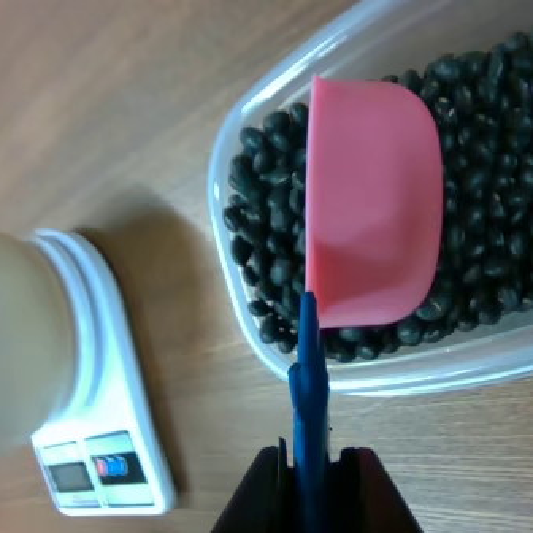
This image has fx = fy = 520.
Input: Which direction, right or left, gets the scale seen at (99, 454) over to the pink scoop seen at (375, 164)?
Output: right
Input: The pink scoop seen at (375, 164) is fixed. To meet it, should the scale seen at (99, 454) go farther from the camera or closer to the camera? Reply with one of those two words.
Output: closer
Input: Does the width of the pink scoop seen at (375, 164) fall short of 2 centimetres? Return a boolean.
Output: false
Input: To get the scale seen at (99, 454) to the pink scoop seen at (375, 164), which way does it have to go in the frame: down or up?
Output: up
